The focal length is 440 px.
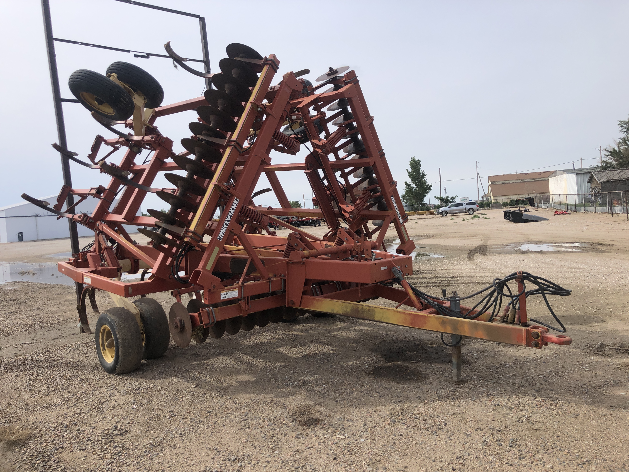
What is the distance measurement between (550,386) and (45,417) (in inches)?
184

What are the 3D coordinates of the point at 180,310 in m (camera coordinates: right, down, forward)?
(-1.37, 0.77, 4.48)

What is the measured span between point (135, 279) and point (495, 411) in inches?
422

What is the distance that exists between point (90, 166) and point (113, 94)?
1.70 meters

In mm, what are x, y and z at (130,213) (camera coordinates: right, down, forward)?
(-2510, -310, 5945)

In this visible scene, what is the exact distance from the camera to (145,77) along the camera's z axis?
6.00 meters

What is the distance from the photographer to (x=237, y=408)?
13.4ft

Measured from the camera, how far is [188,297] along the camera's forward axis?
953cm

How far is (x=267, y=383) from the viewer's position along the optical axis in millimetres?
4641

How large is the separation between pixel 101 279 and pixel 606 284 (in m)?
8.75

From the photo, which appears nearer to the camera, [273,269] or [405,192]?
[273,269]

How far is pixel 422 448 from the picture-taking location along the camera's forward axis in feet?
10.5

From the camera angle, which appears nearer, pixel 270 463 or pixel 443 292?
pixel 270 463

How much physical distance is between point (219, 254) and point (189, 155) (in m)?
2.55

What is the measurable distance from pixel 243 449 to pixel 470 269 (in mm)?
9239

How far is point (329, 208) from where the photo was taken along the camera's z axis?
19.7 ft

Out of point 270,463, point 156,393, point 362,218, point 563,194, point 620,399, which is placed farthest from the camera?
point 563,194

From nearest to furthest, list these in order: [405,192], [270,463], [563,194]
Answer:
1. [270,463]
2. [563,194]
3. [405,192]

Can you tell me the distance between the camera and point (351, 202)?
6301mm

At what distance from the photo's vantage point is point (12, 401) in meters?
4.45

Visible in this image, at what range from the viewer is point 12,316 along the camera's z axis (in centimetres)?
870

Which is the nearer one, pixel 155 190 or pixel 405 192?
pixel 155 190

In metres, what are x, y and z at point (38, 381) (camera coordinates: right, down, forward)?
(-3.15, 1.66, 4.96)
